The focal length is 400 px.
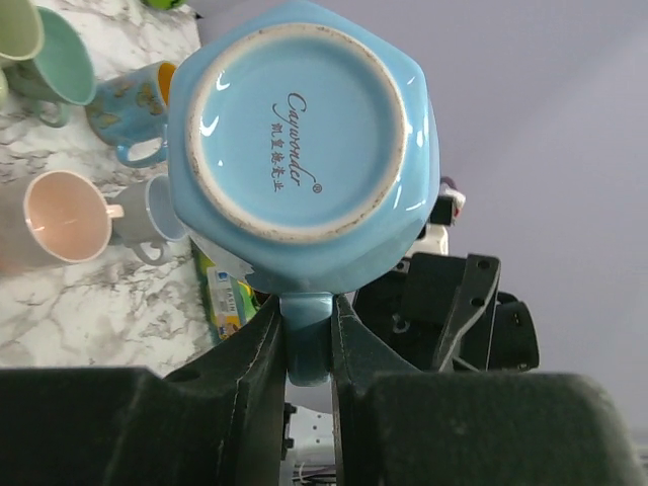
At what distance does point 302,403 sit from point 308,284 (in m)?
0.891

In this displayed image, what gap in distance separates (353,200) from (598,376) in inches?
34.05

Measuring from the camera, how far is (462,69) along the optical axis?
0.749 meters

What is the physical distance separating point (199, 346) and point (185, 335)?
0.040 meters

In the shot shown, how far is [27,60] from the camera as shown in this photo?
37.6cm

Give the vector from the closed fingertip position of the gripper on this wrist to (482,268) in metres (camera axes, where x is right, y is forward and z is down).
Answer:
(0.109, 0.111, -0.005)

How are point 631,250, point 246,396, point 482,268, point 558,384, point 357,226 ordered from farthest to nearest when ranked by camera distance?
point 631,250, point 482,268, point 357,226, point 246,396, point 558,384

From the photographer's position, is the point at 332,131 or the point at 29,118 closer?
the point at 332,131

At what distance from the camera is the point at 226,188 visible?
9.3 cm

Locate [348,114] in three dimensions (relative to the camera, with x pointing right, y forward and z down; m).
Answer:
(0.005, 0.096, -0.032)

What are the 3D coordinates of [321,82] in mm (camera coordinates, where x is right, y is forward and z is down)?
(-1, 94, -39)

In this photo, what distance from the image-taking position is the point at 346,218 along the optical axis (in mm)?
94

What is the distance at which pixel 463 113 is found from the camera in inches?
29.77

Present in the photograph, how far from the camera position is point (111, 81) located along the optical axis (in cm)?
50.2

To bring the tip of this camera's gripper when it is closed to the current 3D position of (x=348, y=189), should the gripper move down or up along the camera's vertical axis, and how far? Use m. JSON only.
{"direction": "up", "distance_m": 0.033}

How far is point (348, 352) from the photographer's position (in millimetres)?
85

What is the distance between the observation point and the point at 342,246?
0.315ft

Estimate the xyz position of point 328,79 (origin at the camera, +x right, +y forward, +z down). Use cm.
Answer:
(0.0, 9.4, -4.0)

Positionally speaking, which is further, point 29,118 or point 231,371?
point 29,118

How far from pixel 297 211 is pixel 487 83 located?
0.776m

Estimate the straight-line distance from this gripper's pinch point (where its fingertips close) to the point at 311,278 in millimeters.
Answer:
49

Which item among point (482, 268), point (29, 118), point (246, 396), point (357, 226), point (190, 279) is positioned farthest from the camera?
point (190, 279)

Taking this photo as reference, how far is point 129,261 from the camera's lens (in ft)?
1.762

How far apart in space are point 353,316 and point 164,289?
21.48 inches

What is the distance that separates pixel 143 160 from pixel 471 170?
22.72 inches

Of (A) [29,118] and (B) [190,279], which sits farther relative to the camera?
(B) [190,279]

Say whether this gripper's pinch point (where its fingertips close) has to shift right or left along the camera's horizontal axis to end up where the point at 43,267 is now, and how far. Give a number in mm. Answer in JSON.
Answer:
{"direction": "left", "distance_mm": 258}
